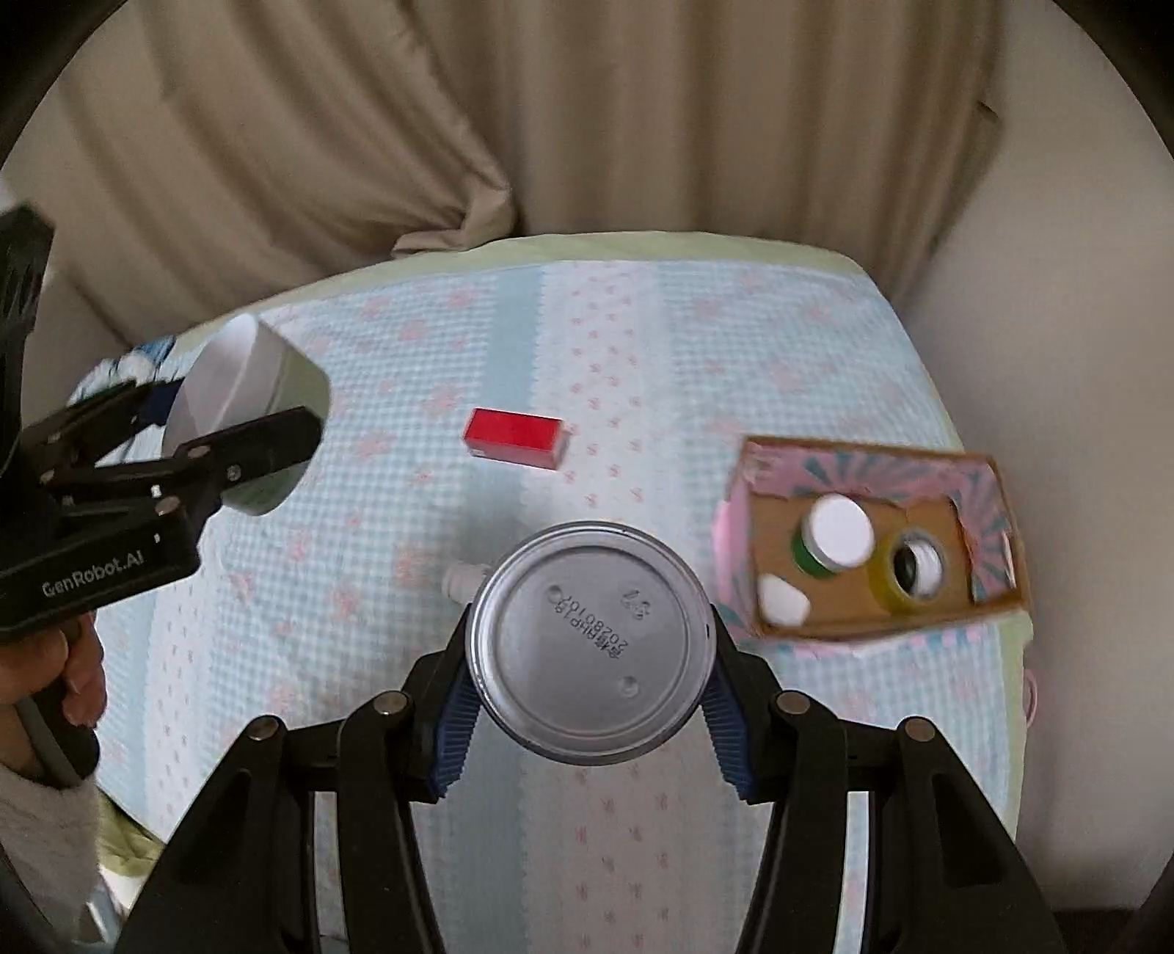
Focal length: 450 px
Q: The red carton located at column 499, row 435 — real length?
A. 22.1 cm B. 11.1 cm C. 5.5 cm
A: B.
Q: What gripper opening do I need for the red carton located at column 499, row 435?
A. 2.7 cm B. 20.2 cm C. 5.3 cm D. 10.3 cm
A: C.
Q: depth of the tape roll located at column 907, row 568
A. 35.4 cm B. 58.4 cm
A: A.
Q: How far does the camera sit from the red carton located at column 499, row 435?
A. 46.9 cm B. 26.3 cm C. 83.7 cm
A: A.
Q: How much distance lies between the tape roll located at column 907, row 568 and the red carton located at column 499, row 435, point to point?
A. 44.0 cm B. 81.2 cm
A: A.
